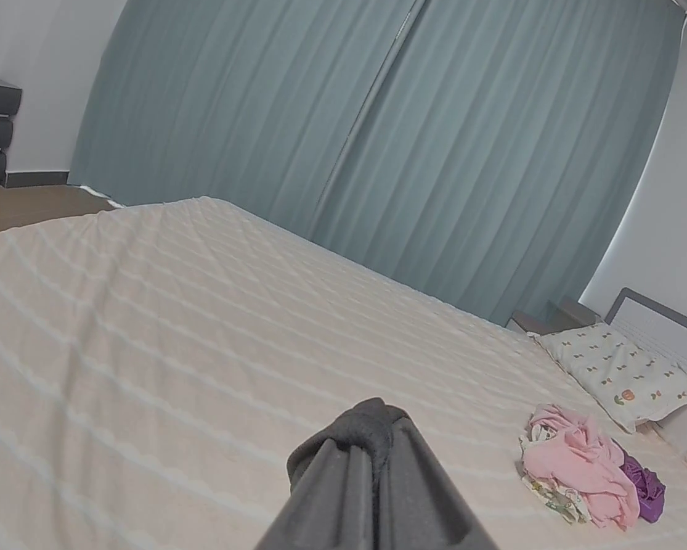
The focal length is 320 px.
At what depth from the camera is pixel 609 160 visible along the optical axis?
4.603 ft

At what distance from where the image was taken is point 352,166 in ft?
5.169

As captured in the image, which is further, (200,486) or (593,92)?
(593,92)

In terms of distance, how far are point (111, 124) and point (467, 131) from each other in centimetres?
213.1

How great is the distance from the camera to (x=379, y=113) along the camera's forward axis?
1482 millimetres

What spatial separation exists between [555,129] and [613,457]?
160.7 cm

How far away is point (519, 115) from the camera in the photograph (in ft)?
4.598

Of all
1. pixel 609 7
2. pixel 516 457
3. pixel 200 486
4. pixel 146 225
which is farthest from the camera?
pixel 609 7

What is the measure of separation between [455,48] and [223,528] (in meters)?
1.896

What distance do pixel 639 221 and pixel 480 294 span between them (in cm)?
102.8

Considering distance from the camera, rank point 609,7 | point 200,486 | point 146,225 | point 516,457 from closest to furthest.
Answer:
point 200,486 < point 516,457 < point 146,225 < point 609,7

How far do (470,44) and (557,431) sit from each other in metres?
1.722

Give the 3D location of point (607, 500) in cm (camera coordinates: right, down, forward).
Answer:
(45.6, 41.5, 38.7)

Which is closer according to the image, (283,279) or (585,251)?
(283,279)

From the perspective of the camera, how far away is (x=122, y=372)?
0.361m

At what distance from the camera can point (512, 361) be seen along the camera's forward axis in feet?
3.246

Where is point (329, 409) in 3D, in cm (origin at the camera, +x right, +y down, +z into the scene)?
(-2.4, 20.8, 47.7)

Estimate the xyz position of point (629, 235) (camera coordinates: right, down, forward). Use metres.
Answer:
(1.607, -0.206, 1.381)

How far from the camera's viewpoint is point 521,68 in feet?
4.349

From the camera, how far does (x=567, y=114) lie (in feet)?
4.465

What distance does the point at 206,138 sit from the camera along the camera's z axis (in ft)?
5.335

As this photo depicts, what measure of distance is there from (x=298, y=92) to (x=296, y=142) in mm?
261
